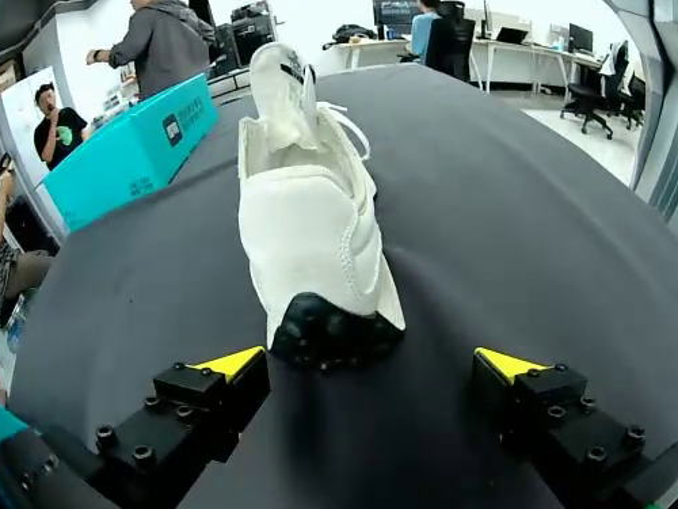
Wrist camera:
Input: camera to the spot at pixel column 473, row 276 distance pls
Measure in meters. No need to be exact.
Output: Around 0.2 meters
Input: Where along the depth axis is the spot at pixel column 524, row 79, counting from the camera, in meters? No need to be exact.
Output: Around 2.7 meters
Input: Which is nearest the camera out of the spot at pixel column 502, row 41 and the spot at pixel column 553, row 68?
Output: The spot at pixel column 502, row 41
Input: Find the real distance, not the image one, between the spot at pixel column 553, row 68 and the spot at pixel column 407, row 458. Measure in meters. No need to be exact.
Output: Around 4.5 meters
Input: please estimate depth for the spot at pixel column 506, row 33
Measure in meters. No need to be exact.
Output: Around 2.0 meters
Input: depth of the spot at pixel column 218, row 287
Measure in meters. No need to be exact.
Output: Around 0.2 meters
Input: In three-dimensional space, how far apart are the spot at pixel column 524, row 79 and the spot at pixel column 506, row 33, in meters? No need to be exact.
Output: Around 1.0 meters
